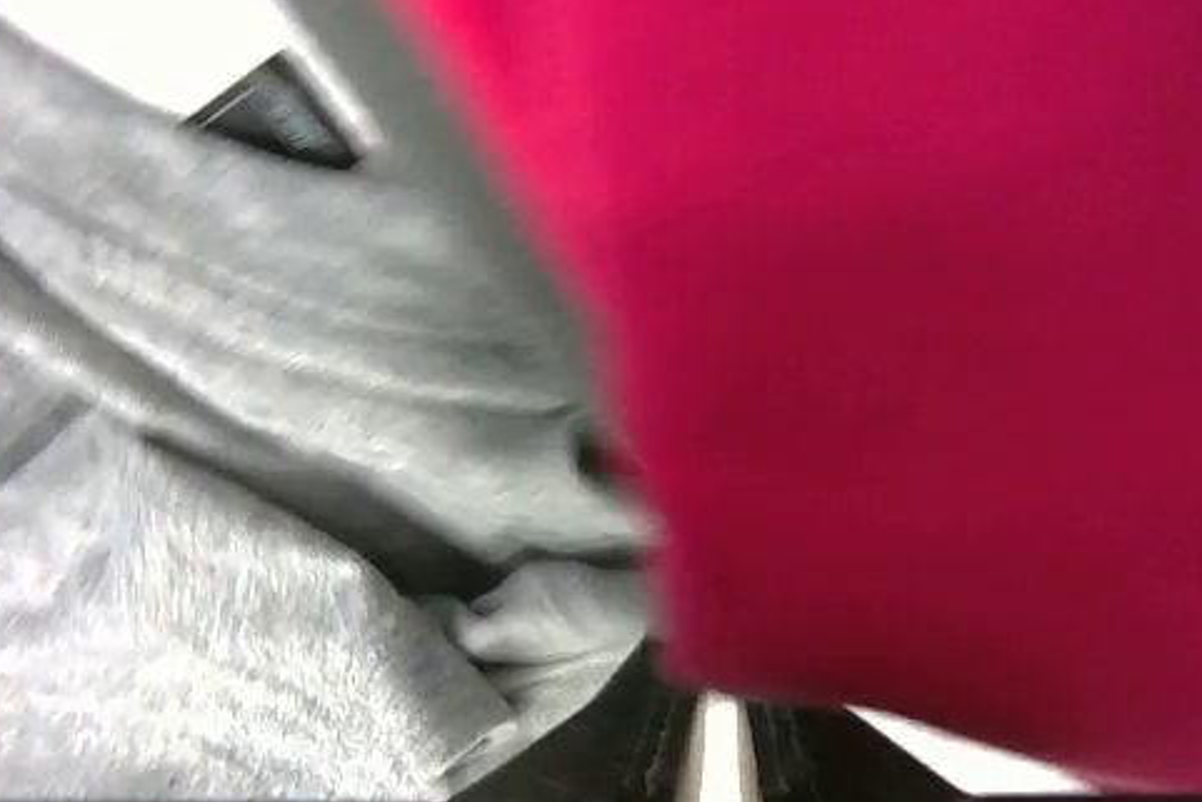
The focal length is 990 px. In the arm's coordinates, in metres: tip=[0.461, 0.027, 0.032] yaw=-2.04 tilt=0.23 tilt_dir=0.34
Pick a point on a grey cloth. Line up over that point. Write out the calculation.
Grey cloth: at (231, 373)
Going straight down, the gripper lands at: (723, 547)
Error right in the picture: about -0.081 m
Error up in the picture: about 0.024 m
Picture right, in the arm's axes = (cos(yaw), sin(yaw)) = (cos(-2.04), sin(-2.04)) = (-0.452, -0.892)
Picture up, in the arm's axes = (-sin(yaw), cos(yaw)) = (0.892, -0.452)
Move = error right * picture right + error up * picture up = -0.081 * (-0.452, -0.892) + 0.024 * (0.892, -0.452) = (0.058, 0.061) m
New position = tip + move = (0.461, 0.027) + (0.058, 0.061) = (0.519, 0.088) m
Length of the move = sqrt(0.058^2 + 0.061^2) = 0.084 m
Lined up already (within 0.02 m)? 0.084 >= 0.02, so no
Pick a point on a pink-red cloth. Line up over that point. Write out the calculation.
Pink-red cloth: at (1045, 268)
Going straight down, the gripper lands at: (723, 547)
Error right in the picture: about 0.038 m
Error up in the picture: about 0.061 m
Picture right, in the arm's axes = (cos(yaw), sin(yaw)) = (cos(-2.04), sin(-2.04)) = (-0.452, -0.892)
Picture up, in the arm's axes = (-sin(yaw), cos(yaw)) = (0.892, -0.452)
Move = error right * picture right + error up * picture up = 0.038 * (-0.452, -0.892) + 0.061 * (0.892, -0.452) = (0.037, -0.061) m
New position = tip + move = (0.461, 0.027) + (0.037, -0.061) = (0.498, -0.034) m
Length of the move = sqrt(0.037^2 + (-0.061)^2) = 0.071 m
Lined up already (within 0.02 m)? 0.071 >= 0.02, so no
